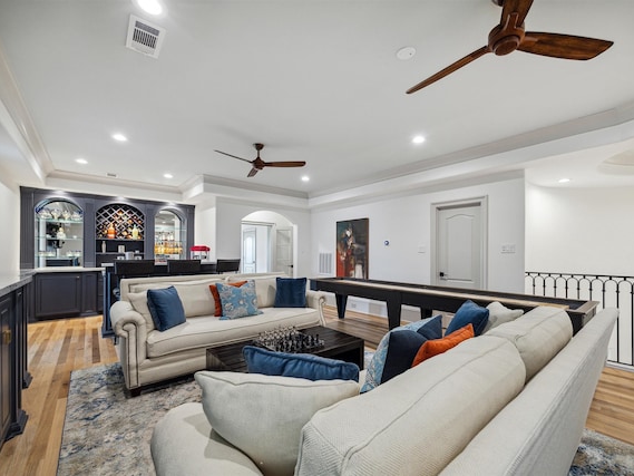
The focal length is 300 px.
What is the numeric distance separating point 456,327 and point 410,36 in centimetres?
186

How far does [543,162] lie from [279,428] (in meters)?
4.23

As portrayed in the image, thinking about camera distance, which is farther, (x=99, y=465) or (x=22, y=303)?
(x=22, y=303)

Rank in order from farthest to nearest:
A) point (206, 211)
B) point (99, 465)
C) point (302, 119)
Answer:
1. point (206, 211)
2. point (302, 119)
3. point (99, 465)

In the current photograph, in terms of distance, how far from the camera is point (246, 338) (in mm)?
3130

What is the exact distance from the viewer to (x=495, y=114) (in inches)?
121

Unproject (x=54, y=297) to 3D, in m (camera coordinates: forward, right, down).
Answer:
(5.27, -4.50, 1.02)

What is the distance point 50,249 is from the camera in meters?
5.66

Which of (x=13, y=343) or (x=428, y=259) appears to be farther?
(x=428, y=259)

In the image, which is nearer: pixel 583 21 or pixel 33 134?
pixel 583 21

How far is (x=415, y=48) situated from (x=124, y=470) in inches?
125

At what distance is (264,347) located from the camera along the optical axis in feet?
7.68

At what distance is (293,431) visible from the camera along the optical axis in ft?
2.62

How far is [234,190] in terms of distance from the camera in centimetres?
587

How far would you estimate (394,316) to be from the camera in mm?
3759

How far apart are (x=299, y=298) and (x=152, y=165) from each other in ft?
10.7

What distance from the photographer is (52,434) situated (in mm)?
2087

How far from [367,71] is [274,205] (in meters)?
4.62

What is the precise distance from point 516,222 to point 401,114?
2.23m

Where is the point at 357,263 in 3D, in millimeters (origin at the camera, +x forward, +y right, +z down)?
(6226, 830, 528)

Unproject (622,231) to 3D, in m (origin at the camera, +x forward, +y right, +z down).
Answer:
(4.70, 4.77, -0.10)

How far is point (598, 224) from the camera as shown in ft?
16.0

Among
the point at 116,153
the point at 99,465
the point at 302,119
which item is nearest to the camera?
the point at 99,465
